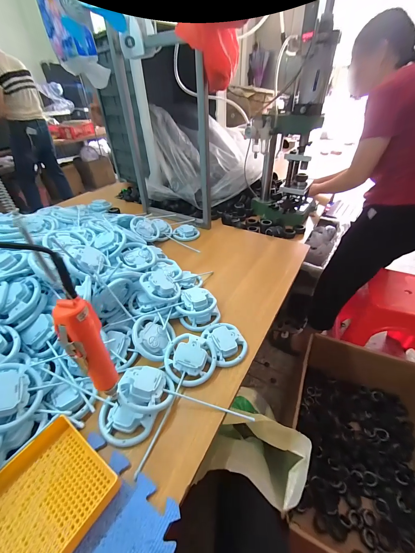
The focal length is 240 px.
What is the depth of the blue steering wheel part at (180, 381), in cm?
45.0
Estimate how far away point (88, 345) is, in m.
0.304
